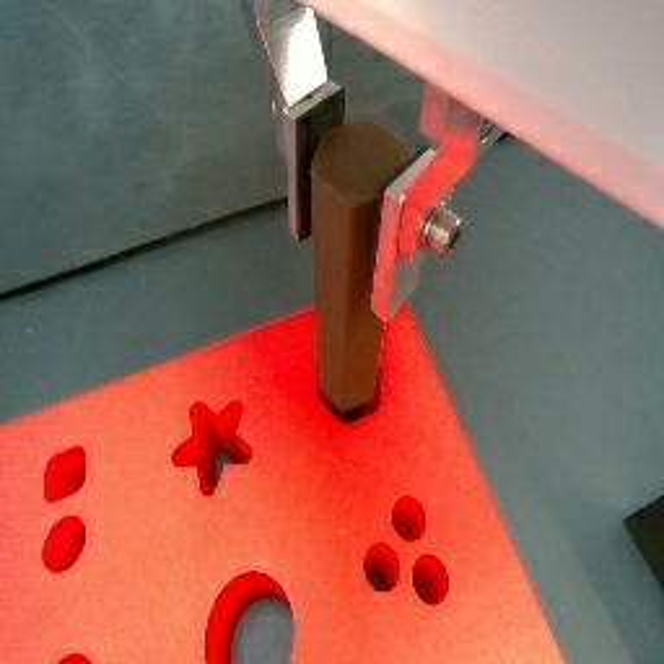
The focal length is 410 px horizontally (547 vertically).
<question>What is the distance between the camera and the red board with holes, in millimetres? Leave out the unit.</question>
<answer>180</answer>
